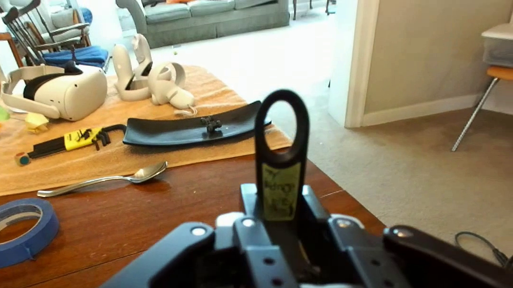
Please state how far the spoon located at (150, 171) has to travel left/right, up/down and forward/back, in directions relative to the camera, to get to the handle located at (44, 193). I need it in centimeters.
16.3 centimetres left; 3.3 centimetres down; 0.0 centimetres forward

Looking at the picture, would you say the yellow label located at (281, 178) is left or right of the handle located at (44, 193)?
Right

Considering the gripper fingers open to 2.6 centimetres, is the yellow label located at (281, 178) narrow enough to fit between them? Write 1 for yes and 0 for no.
1

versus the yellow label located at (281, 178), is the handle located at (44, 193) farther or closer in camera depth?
Farther

